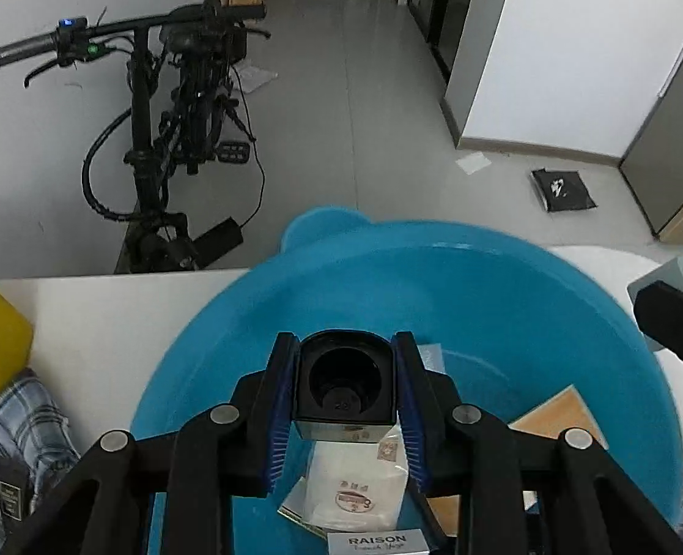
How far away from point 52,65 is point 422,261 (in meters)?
0.556

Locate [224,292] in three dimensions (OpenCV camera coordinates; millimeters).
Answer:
(-66, 9, 206)

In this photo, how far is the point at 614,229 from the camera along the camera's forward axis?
51.98 inches

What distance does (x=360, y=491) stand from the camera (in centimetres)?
19.9

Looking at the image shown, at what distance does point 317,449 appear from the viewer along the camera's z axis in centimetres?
21.3

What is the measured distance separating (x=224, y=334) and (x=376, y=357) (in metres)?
0.113

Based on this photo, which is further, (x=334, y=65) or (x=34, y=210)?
(x=334, y=65)

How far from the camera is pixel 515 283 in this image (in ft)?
0.790

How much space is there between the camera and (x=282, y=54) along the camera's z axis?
1.820 m

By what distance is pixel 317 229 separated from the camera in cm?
114.4

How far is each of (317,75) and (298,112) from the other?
1.118ft

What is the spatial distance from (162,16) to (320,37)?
1837mm

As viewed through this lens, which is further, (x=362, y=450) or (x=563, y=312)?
(x=563, y=312)

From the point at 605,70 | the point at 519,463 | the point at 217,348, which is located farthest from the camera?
the point at 605,70

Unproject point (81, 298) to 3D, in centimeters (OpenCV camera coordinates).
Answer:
(-25.0, 2.5, 29.9)

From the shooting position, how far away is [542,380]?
257mm

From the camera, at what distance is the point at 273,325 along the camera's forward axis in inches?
8.71
